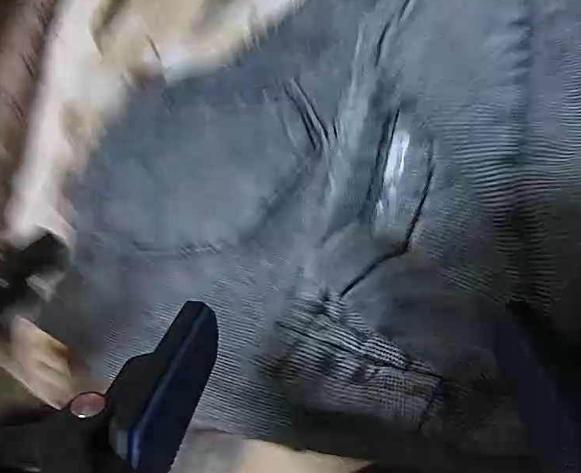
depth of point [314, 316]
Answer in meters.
0.193 m.
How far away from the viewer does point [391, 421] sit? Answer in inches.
6.1 in.
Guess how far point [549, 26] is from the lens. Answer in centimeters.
15.3 cm.
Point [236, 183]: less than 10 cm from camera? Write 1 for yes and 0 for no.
0
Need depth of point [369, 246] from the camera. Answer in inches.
7.4 in.
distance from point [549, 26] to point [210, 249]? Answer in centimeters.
19.2 cm.
